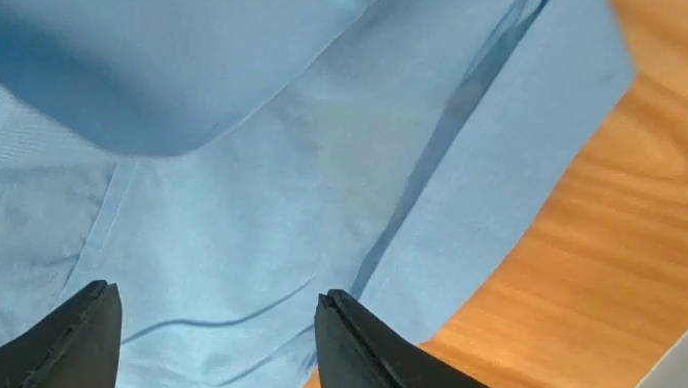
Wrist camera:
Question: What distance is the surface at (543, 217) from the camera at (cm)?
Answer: Approximately 26.7cm.

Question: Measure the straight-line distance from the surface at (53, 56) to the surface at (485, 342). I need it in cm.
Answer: Looks like 20.5cm.

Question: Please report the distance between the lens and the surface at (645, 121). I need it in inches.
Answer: The depth is 10.0in.

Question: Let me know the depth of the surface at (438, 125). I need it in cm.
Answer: Looks like 24.3cm.

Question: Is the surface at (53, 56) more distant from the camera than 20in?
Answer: no

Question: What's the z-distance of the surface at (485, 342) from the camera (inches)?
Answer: Roughly 11.5in from the viewpoint.

